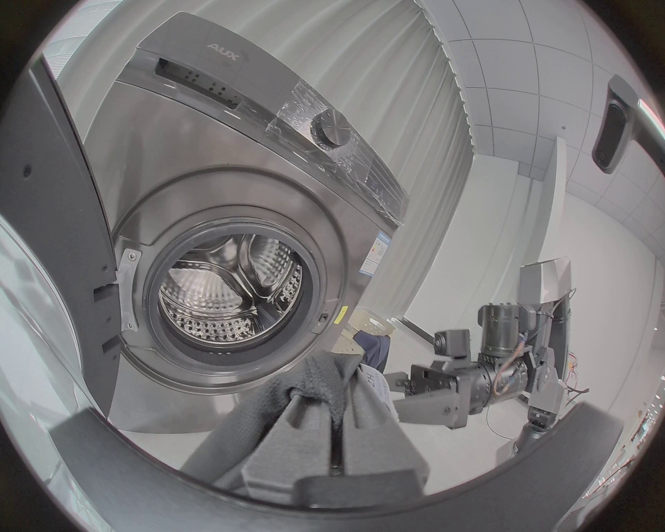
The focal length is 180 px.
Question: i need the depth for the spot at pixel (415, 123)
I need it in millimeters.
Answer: The distance from the camera to the spot at pixel (415, 123) is 1007 mm.

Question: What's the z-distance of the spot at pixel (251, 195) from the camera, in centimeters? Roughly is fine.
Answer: The spot at pixel (251, 195) lies at roughly 22 cm from the camera.

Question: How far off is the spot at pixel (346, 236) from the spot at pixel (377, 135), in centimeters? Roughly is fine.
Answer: The distance separating the spot at pixel (377, 135) and the spot at pixel (346, 236) is roughly 90 cm.

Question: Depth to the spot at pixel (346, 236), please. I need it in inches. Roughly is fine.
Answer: Measured from the camera, the spot at pixel (346, 236) is 14 in away.

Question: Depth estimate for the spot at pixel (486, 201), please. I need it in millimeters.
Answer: In this image, the depth of the spot at pixel (486, 201) is roughly 1895 mm.

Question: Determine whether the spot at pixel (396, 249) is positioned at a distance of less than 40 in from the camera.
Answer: No

